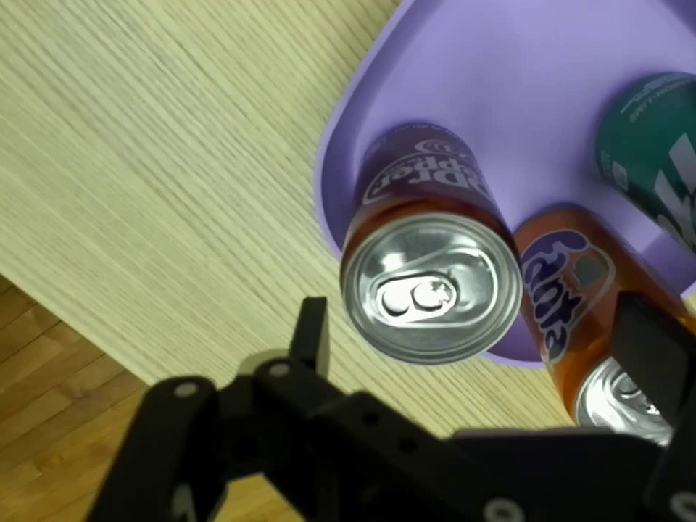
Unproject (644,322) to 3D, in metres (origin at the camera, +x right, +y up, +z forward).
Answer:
(0.080, -0.017, 0.140)

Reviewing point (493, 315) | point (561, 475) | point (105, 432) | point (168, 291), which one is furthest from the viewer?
point (105, 432)

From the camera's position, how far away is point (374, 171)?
20.2 cm

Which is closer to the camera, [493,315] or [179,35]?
[493,315]

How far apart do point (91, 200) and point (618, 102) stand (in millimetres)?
250

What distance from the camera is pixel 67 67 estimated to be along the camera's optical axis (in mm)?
241

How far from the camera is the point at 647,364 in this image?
0.454 feet

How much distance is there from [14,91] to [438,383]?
261 mm

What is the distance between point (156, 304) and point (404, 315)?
7.18 inches

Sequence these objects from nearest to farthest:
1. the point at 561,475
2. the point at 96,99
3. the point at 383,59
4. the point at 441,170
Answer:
1. the point at 561,475
2. the point at 441,170
3. the point at 383,59
4. the point at 96,99

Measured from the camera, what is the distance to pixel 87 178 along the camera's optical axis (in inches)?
10.40

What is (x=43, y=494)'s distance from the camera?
143.6 cm

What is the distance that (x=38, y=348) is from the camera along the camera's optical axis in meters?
1.216

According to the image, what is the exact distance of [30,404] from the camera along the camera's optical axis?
4.237 ft

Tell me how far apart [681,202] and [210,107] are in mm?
195

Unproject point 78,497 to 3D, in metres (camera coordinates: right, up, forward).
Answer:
(-0.707, -0.624, 1.432)

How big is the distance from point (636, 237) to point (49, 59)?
0.285 m

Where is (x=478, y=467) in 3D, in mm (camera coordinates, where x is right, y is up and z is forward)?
(19, -31, 78)

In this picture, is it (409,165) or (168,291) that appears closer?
(409,165)

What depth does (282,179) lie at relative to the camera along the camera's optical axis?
259 mm

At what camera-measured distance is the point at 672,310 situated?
17.4cm

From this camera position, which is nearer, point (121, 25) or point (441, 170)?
point (441, 170)

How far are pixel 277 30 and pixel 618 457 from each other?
20.7cm
